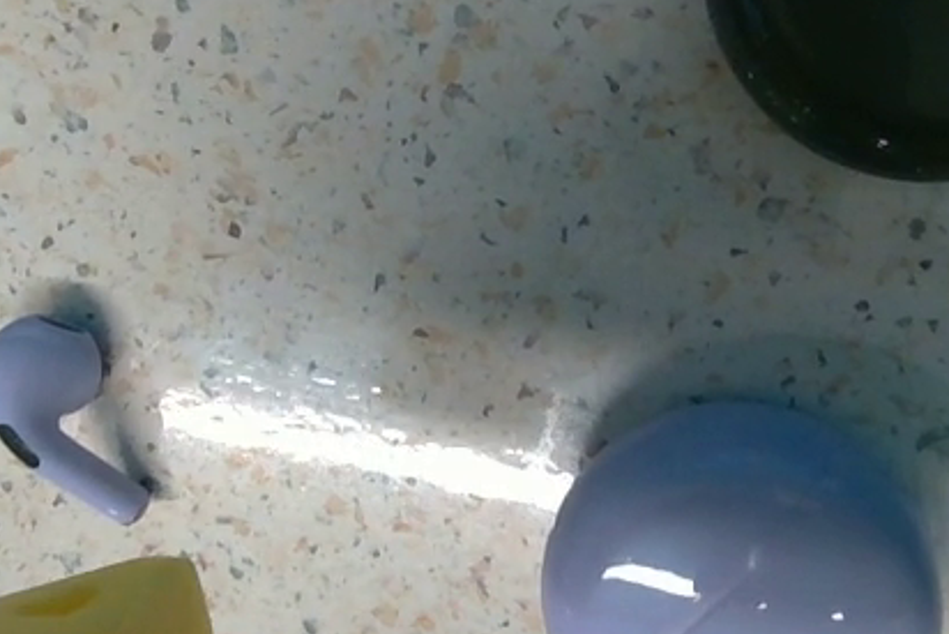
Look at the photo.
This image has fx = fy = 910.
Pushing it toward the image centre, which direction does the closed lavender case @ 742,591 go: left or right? left
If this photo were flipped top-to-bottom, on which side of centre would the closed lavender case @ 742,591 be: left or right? right
